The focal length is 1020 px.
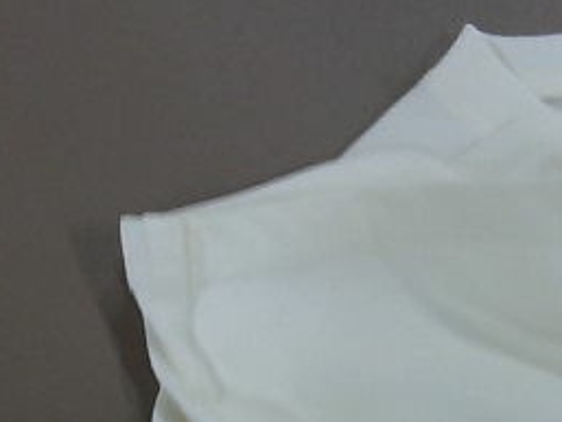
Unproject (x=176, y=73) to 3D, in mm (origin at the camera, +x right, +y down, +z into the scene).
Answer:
(-34, -44, 333)

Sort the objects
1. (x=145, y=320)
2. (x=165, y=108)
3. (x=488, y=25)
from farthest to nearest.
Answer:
(x=488, y=25) > (x=165, y=108) > (x=145, y=320)

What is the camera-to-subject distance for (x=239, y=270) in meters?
0.299

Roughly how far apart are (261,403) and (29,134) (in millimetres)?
114

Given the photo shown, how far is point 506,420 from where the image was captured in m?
0.284

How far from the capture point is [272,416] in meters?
0.279

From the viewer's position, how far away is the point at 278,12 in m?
0.347

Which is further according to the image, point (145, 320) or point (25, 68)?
point (25, 68)

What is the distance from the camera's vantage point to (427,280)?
11.81 inches

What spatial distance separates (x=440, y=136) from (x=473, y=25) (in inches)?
1.86

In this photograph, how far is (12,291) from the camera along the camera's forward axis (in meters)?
0.295

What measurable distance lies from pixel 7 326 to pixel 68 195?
0.046 meters

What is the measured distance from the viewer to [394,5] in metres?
0.352

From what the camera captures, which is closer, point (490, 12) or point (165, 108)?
point (165, 108)

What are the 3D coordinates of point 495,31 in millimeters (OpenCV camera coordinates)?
(71, -59, 350)

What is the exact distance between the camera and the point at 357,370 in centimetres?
28.8

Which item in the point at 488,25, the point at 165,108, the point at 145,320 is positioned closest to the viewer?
the point at 145,320

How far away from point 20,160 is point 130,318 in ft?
0.207

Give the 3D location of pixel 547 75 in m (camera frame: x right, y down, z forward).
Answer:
(0.086, -0.043, 0.342)

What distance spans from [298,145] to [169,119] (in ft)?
0.136

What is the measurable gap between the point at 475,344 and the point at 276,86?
105 mm

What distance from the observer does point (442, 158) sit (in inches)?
12.72

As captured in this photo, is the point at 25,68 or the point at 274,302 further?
the point at 25,68
